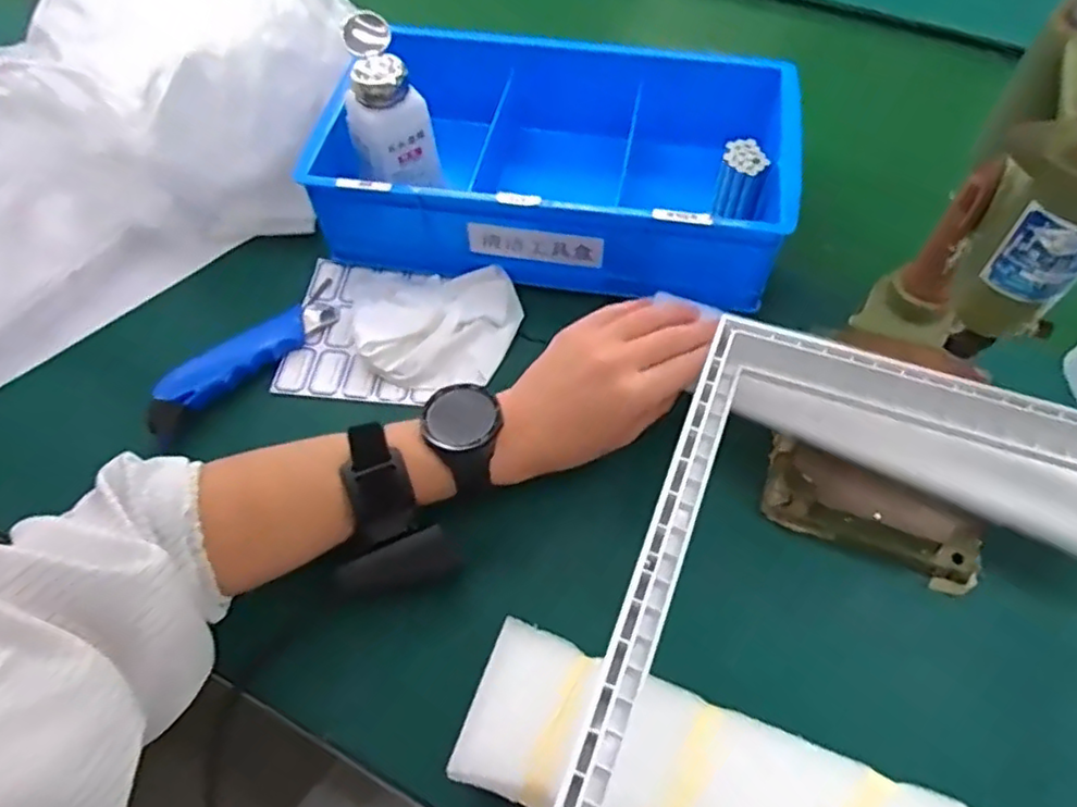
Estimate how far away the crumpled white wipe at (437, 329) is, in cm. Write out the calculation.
Edges: (352, 317), (524, 317)
Actual span across the line of sight ≈ 13.0 cm
Span in pixels = 524 − 352 = 172 px
Focal length ≈ 700 px
Distance from the camera = focal length × actual span ÷ span in pixels = 700 × 13.0 ÷ 172 = 52.9 cm
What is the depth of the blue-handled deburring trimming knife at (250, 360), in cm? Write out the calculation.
Edges: (147, 424), (331, 284)
Actual span across the line of sight ≈ 17.1 cm
Span in pixels = √((331 − 147)² + (424 − 284)²) = 231 px
Distance from the camera = focal length × actual span ÷ span in pixels = 700 × 17.1 ÷ 231 = 51.8 cm
